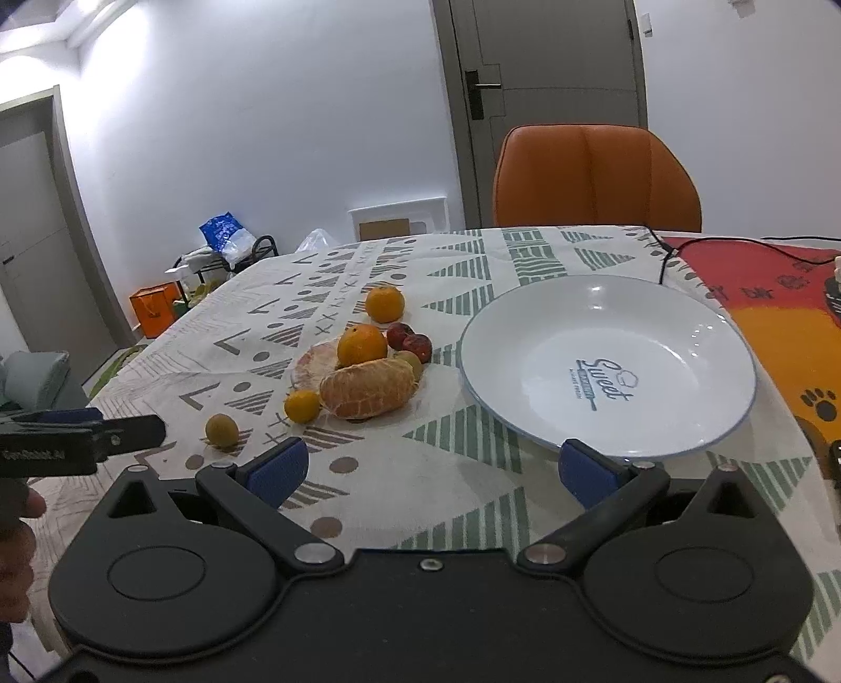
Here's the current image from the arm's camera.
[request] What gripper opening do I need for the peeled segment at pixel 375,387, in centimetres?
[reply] 3.7 cm
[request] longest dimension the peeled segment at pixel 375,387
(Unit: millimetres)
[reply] 67 mm
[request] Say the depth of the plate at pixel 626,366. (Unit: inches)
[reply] 10.5 in
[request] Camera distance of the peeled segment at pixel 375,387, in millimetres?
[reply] 264 mm
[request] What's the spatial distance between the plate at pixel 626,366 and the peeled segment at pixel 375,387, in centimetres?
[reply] 18.3 cm
